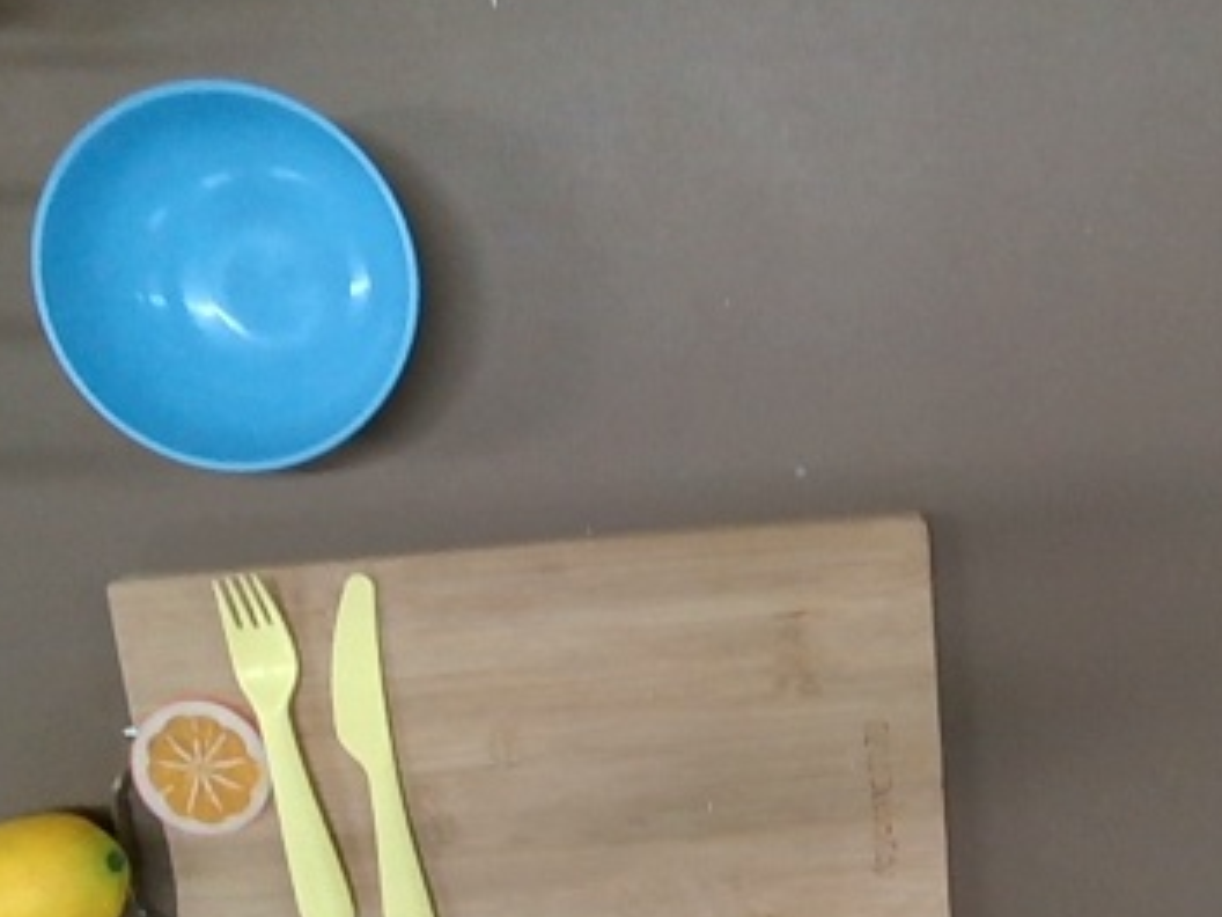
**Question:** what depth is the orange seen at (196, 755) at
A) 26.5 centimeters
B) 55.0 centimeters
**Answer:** B) 55.0 centimeters

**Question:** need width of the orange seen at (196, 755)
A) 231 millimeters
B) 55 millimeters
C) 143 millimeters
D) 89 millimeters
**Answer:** B) 55 millimeters

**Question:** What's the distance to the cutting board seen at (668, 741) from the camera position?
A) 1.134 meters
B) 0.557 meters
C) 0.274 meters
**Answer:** B) 0.557 meters

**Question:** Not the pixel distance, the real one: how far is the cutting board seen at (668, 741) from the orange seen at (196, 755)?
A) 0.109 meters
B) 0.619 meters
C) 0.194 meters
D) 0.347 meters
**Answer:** C) 0.194 meters

